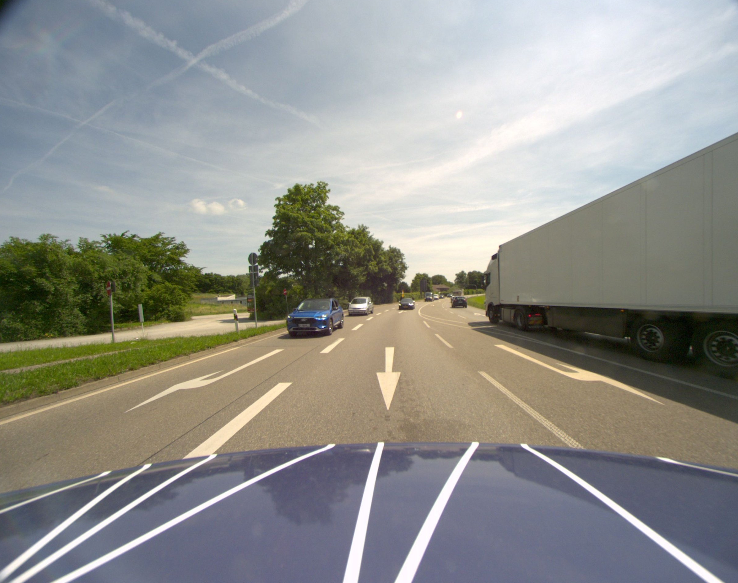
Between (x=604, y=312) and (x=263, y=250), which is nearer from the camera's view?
(x=604, y=312)

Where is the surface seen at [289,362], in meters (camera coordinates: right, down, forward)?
(-2.19, 1.96, 7.76)

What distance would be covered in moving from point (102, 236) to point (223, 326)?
21.6 meters

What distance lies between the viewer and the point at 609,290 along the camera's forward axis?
6.63m

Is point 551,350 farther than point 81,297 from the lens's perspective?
No

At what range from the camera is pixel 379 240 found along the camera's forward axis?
45.3 meters

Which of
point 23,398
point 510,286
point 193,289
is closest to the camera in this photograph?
point 23,398

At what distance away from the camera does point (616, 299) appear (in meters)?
6.49

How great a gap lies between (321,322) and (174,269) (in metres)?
28.8

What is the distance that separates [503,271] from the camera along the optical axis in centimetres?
1349

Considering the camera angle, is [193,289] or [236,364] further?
[193,289]

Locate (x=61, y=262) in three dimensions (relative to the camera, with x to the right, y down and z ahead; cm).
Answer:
(-1762, -161, 1695)

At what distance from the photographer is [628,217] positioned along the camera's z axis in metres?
6.15

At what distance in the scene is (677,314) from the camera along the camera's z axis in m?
5.06

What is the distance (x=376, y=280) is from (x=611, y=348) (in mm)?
44412

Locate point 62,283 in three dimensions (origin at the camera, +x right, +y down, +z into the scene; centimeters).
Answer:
(-1773, -42, 1706)

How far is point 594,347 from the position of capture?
801 cm

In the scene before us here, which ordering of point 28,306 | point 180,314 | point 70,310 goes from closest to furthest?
point 28,306 < point 70,310 < point 180,314

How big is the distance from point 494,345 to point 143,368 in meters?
9.54

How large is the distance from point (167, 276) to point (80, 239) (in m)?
15.3

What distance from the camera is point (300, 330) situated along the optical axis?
37.8ft

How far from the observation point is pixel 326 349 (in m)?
9.41

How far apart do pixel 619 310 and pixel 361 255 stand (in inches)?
1243
